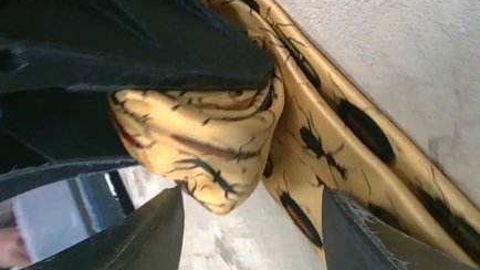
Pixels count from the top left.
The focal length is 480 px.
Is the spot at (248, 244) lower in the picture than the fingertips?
Yes.

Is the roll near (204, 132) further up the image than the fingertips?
Yes.

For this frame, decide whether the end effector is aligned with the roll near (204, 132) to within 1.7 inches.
Yes.

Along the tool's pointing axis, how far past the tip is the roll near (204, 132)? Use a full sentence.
Along the gripper's pointing direction, the roll near (204, 132) lies ahead of the fingertips by 0.5 inches.

